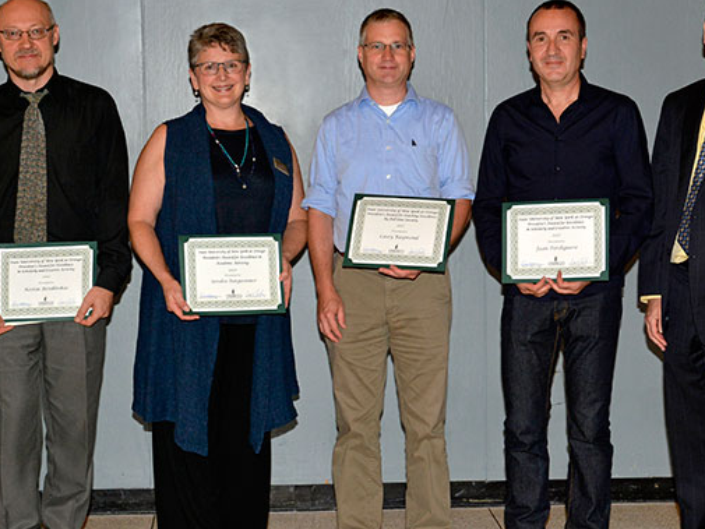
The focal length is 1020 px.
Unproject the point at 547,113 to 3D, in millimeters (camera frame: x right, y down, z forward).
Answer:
(652, -505, 3433)

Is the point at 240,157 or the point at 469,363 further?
the point at 469,363

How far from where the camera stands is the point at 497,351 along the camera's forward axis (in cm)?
452

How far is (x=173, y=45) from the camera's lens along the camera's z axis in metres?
4.29

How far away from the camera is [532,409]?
3.48 meters

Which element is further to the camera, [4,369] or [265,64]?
[265,64]

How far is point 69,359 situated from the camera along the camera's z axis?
3.47 m

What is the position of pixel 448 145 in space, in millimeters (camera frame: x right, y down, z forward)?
(337, -417, 3587)

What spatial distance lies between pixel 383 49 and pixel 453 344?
1.54 m

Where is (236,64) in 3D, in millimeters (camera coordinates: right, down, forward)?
(-385, -663, 3350)

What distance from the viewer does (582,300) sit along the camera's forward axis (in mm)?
3427

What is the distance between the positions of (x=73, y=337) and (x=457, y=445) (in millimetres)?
1878

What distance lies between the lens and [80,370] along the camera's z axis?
11.4 ft

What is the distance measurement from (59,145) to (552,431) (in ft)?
8.15

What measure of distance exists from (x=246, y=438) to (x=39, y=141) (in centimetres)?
125

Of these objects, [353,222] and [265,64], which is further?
[265,64]

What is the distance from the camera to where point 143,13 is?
425 centimetres

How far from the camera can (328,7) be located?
14.2ft

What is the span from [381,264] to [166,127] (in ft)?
2.85

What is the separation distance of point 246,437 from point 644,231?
4.98 ft

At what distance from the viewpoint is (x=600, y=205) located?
336 cm
